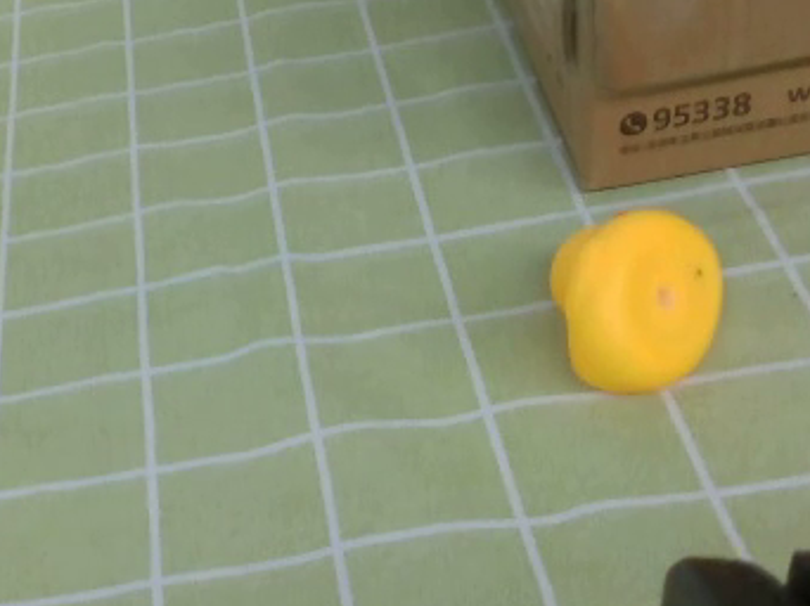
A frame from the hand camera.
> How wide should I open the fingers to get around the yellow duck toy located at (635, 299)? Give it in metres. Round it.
0.05
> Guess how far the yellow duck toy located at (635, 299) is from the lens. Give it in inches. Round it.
15
